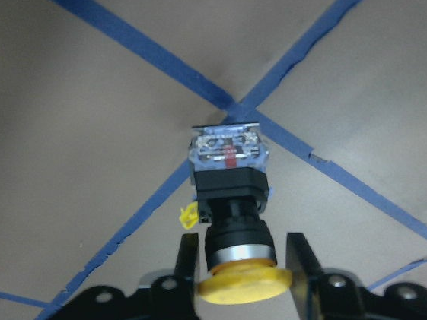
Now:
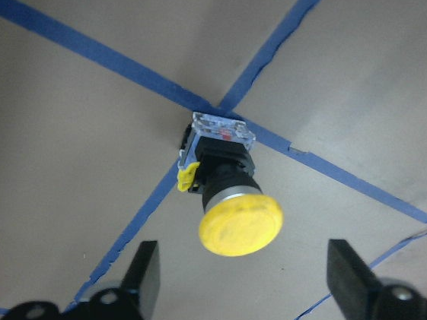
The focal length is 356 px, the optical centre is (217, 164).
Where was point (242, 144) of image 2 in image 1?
moved
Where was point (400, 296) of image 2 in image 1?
on the gripper
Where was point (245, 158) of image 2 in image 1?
moved
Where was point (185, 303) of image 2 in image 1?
hidden
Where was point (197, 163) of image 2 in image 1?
moved
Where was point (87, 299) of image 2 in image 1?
on the gripper
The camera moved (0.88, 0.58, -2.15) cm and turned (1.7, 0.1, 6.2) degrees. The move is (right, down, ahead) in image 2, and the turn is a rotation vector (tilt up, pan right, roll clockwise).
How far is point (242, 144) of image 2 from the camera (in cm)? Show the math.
Match in image 1: it moved, so can't triangulate
Depth ≈ 21.5 cm
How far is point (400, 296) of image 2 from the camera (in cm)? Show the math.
Match in image 1: it moves with the camera, so can't triangulate
Depth ≈ 10.7 cm
